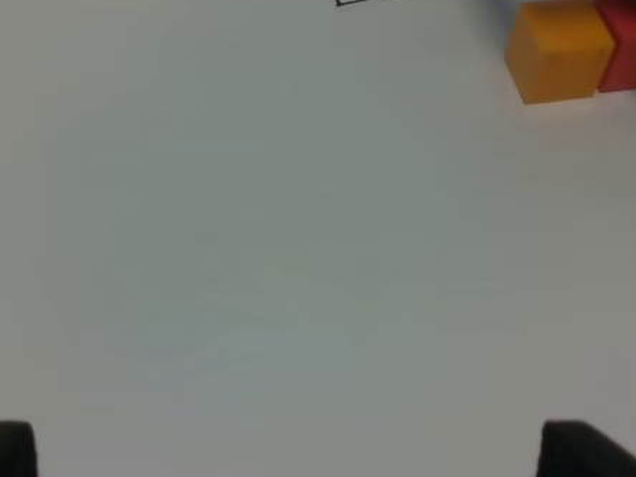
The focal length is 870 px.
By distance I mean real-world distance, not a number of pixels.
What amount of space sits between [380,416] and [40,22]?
0.306 meters

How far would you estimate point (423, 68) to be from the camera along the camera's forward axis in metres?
0.481

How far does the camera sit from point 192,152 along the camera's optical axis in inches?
17.18

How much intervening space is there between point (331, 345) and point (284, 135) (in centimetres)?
12.8

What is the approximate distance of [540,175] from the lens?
433 millimetres

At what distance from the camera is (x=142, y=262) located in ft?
1.287

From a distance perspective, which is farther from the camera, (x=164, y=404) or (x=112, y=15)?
(x=112, y=15)

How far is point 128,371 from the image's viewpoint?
357 mm

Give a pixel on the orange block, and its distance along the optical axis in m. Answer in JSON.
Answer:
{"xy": [560, 49], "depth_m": 0.440}

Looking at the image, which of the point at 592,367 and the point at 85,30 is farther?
the point at 85,30

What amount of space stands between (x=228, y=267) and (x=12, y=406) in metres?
0.109

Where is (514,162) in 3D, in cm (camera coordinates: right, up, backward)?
(9.7, 3.8, -43.8)

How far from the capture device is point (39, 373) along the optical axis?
355mm

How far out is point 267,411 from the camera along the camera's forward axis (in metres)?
0.348

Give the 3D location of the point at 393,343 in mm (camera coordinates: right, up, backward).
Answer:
(32, -44, -370)

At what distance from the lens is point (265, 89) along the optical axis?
18.37 inches

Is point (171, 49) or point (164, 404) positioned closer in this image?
point (164, 404)

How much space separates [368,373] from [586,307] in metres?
0.101
